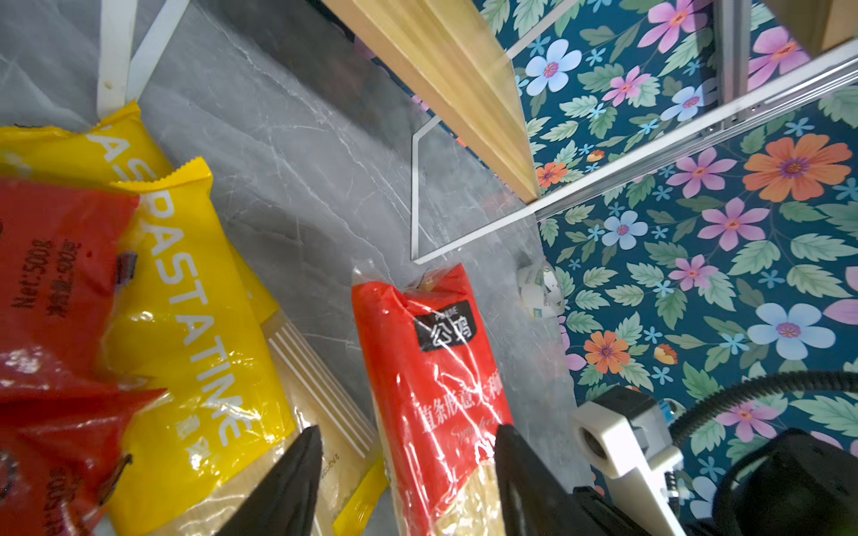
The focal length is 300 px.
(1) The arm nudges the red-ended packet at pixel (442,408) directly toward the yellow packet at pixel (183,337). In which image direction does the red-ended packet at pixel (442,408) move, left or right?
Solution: left
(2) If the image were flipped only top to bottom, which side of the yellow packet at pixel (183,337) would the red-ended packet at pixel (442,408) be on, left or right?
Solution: right
